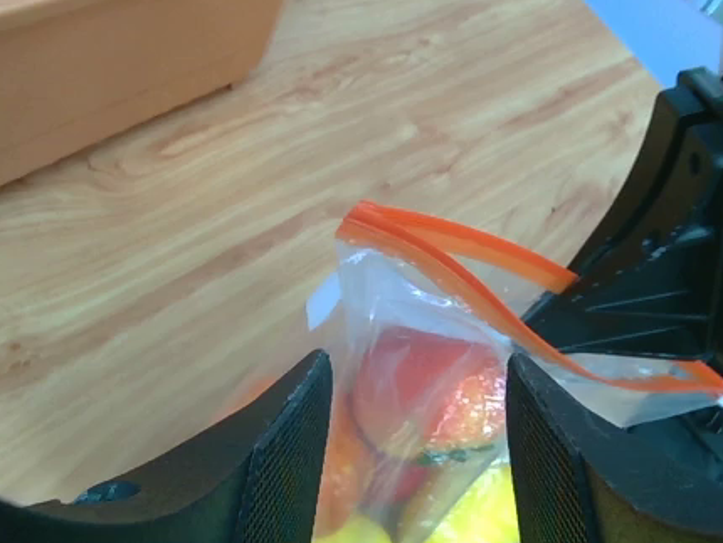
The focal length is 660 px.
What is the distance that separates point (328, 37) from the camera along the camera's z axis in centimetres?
57.2

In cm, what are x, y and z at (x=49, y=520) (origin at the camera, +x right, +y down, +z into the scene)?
(-2.0, 1.6, 4.3)

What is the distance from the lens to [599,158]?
2.044ft

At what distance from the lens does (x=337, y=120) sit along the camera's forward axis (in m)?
0.532

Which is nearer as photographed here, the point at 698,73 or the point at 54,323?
the point at 698,73

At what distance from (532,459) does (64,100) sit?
0.333m

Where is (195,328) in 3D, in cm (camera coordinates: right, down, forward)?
(-10.1, 3.5, 41.4)

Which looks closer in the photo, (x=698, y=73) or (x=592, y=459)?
(x=592, y=459)

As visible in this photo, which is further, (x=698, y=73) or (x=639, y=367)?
(x=639, y=367)

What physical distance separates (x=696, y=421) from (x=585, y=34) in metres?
0.444

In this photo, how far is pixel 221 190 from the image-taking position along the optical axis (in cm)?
46.5

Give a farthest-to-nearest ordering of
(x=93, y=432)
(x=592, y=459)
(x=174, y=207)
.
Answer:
(x=174, y=207)
(x=93, y=432)
(x=592, y=459)

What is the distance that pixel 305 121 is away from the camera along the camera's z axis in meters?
0.519

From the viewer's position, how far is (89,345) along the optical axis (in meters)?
0.388

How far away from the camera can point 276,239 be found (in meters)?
0.461

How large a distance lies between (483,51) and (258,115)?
257 mm

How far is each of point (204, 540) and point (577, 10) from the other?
0.787 m

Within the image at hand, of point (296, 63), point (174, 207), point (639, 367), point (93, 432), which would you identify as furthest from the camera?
point (296, 63)

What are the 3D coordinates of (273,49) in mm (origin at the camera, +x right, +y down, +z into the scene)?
(-71, -181, 543)

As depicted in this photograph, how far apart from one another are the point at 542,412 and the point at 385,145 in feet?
1.477

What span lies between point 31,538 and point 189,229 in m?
0.414

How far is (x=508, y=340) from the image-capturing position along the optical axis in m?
0.240

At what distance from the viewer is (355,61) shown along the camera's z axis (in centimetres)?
56.9
